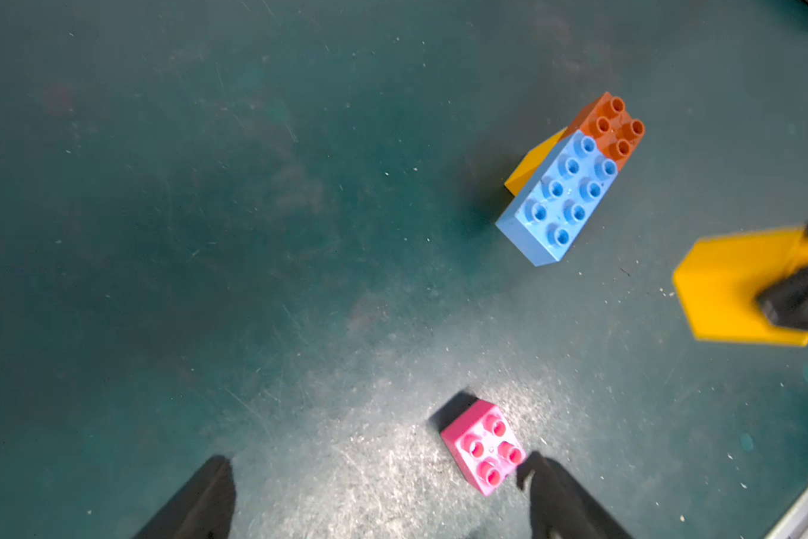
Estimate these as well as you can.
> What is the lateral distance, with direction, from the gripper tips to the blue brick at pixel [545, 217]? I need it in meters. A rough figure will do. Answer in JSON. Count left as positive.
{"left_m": -0.08}
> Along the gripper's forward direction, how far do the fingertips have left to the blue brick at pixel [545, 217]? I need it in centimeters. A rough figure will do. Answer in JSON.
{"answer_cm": 11}
